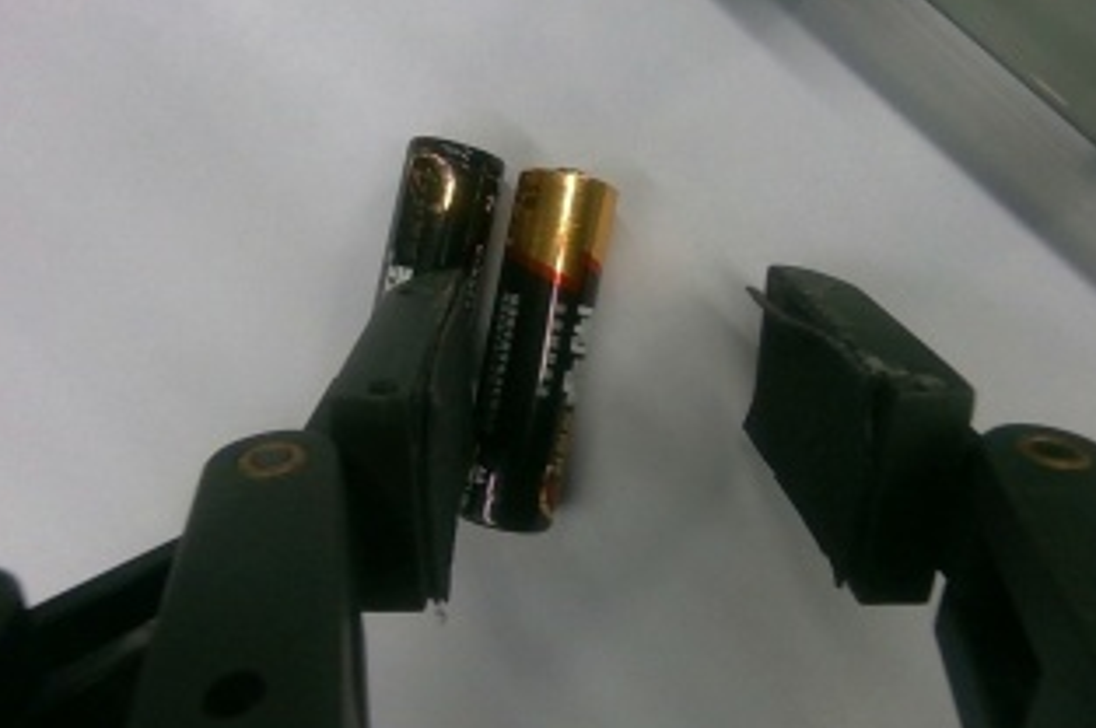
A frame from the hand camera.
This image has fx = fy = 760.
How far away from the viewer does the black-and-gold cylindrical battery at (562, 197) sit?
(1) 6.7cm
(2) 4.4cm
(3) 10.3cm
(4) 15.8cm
(3)
